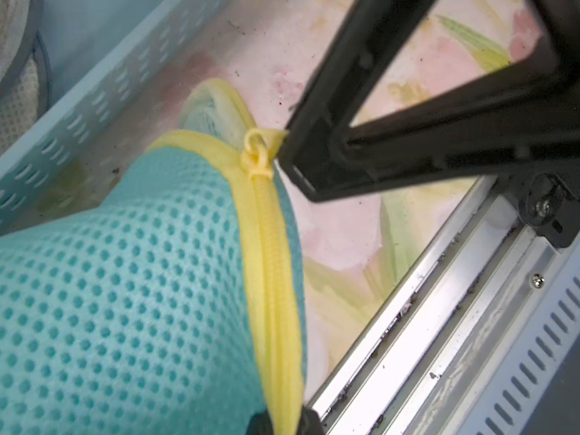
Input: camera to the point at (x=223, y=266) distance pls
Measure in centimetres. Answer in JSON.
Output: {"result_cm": 9.6}
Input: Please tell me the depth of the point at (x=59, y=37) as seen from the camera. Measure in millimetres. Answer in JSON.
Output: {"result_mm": 239}
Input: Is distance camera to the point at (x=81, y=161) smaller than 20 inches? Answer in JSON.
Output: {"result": true}
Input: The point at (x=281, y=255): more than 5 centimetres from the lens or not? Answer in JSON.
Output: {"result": true}
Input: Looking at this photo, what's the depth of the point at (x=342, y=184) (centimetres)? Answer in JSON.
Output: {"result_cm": 9.9}
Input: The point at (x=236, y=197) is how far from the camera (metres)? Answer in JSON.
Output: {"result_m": 0.099}
